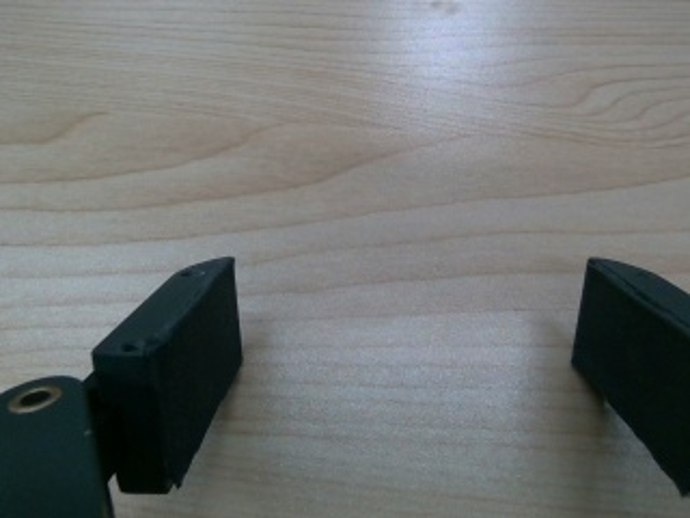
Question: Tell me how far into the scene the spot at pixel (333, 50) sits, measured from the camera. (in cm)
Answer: It's about 16.0 cm away.

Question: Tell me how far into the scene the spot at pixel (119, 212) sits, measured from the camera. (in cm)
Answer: It's about 13.1 cm away.

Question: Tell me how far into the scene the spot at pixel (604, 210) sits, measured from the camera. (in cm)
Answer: It's about 12.8 cm away.

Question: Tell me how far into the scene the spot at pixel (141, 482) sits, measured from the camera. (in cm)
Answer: It's about 6.9 cm away.

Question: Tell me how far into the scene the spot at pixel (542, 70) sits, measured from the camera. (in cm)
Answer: It's about 15.4 cm away.

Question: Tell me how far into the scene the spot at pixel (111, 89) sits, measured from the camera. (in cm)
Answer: It's about 15.3 cm away.

